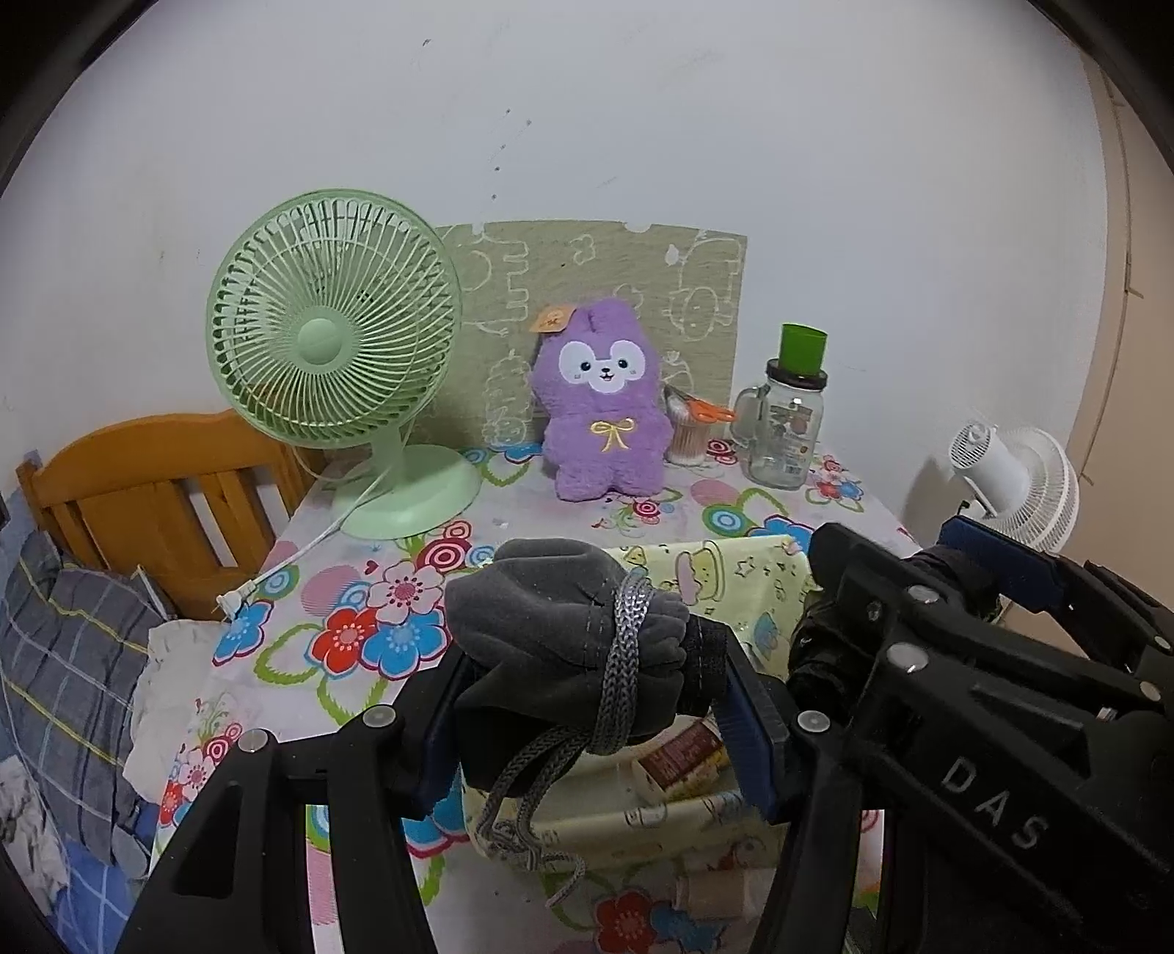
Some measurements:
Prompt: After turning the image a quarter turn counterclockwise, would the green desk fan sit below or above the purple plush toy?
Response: Below.

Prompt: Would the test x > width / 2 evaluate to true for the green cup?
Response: Yes.

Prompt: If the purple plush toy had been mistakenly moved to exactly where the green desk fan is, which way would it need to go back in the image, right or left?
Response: Right.

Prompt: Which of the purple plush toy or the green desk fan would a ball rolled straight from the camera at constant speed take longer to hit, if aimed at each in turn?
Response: The purple plush toy.

